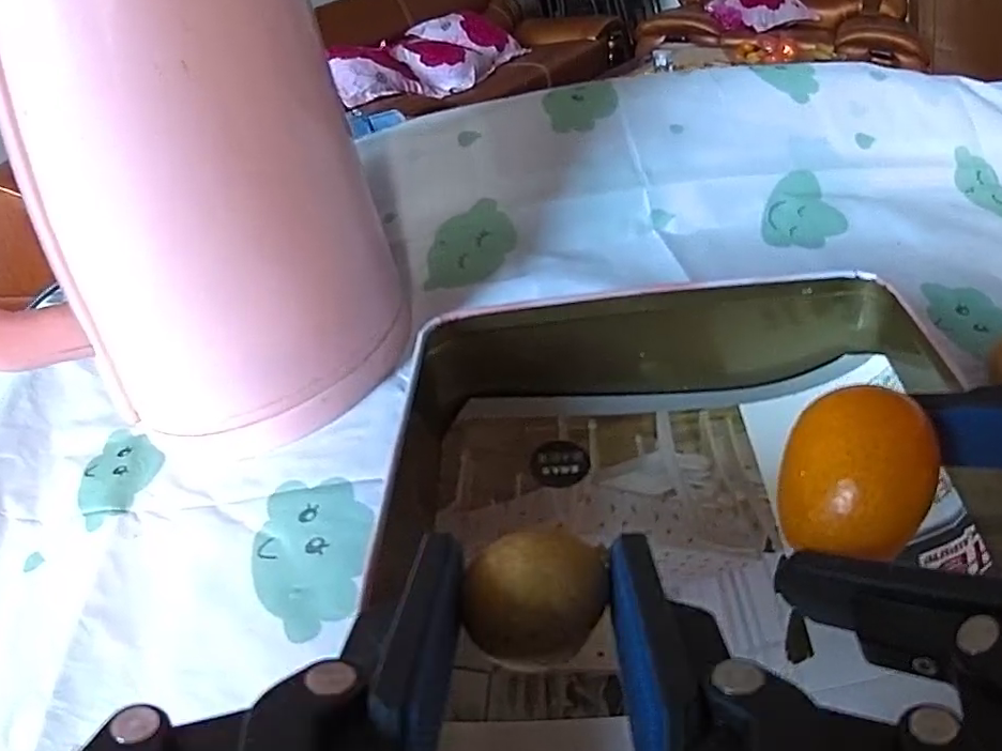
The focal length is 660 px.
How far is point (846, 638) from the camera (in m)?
0.14
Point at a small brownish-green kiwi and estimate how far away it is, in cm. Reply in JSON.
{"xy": [535, 595], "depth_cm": 10.5}
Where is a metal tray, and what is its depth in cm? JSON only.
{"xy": [640, 324], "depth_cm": 20.3}
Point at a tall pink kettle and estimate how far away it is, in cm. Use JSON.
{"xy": [169, 140], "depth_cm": 17.4}
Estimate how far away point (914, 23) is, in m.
3.09
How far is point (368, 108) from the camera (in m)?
1.95
